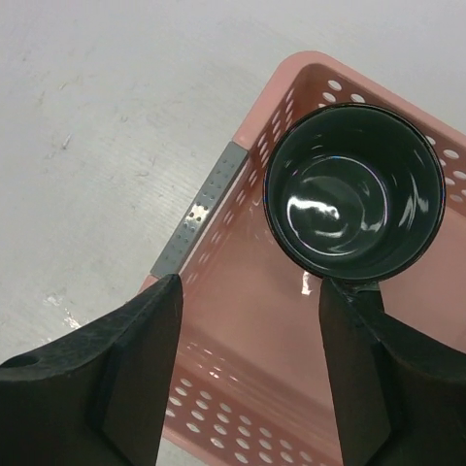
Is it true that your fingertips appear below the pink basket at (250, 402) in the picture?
No.
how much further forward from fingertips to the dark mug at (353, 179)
It's 13 centimeters.
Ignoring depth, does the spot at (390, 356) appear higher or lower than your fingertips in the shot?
The spot at (390, 356) is lower in the shot.
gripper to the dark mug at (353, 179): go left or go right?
Right, I think.
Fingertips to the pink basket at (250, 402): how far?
The fingertips are 17 centimeters from the pink basket at (250, 402).
